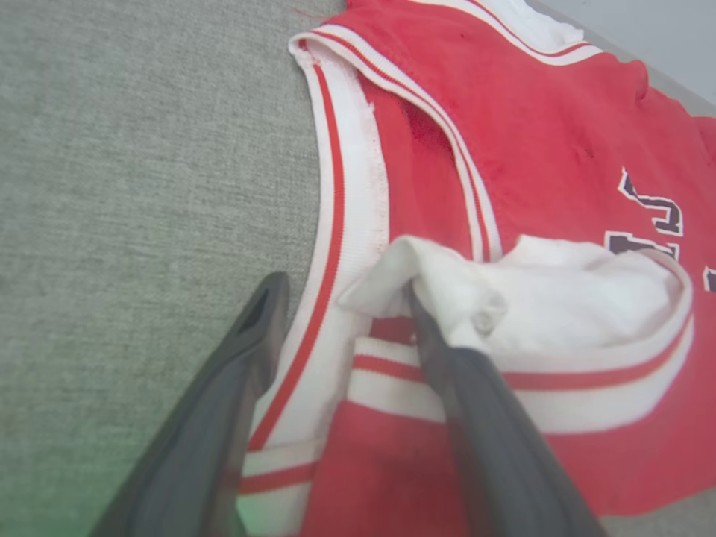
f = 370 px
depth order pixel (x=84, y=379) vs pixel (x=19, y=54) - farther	pixel (x=19, y=54)
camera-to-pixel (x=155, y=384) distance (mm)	86
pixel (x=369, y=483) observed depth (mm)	94
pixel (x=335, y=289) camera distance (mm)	109
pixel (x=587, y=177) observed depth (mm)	174
